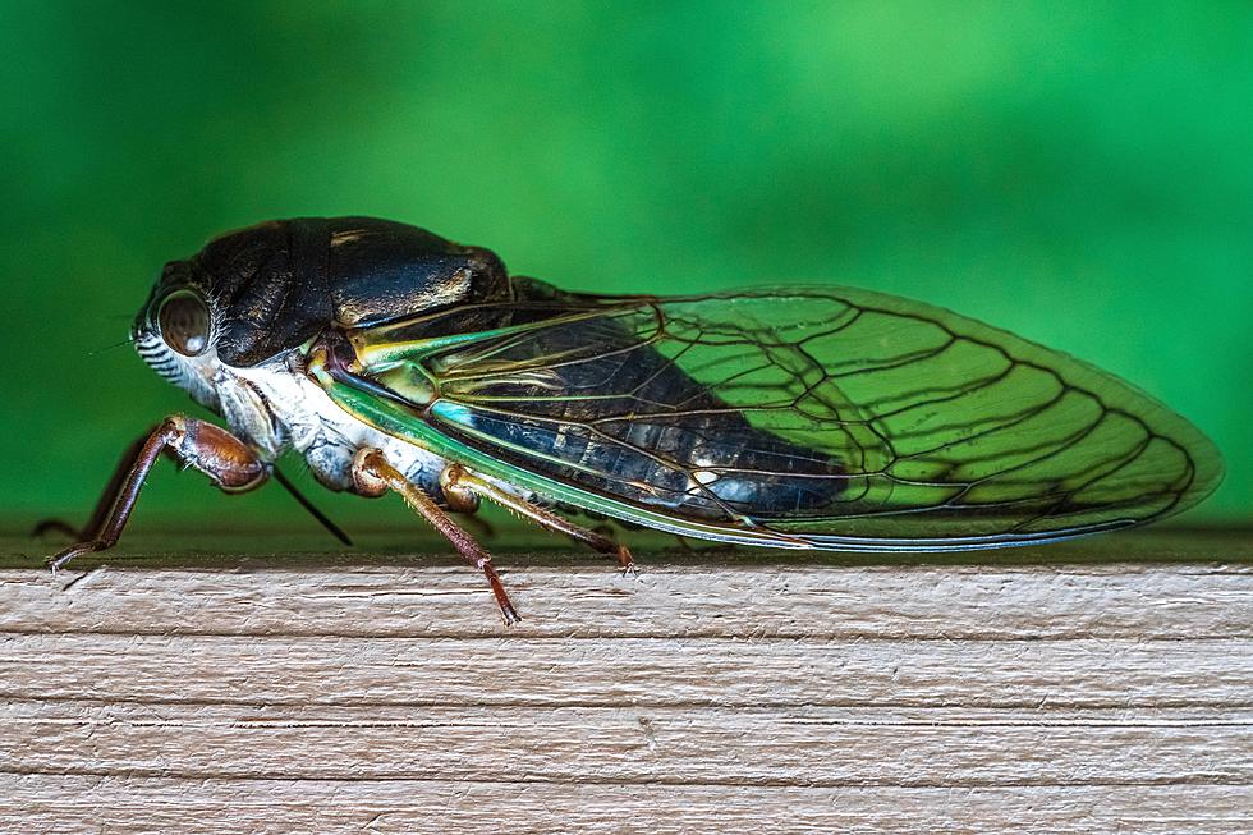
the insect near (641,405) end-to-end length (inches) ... 1.9
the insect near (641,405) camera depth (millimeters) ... 81
